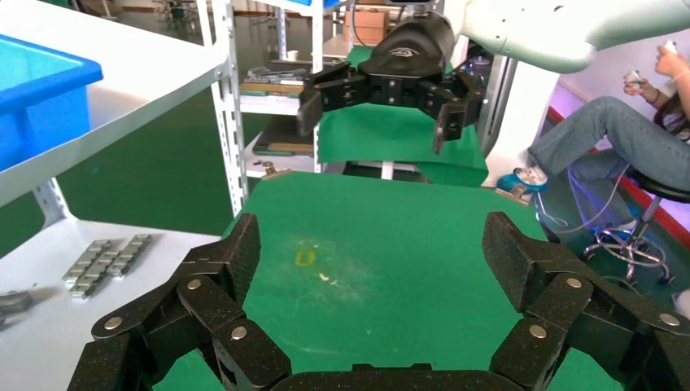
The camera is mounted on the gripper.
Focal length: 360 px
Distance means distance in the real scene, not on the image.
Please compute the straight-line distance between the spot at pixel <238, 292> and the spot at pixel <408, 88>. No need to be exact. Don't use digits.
twenty-five centimetres
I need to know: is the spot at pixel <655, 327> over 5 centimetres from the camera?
yes
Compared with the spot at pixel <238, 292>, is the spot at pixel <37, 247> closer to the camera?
no
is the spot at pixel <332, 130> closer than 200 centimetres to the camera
yes
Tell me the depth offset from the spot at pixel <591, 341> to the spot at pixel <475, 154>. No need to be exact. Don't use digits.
one hundred nineteen centimetres
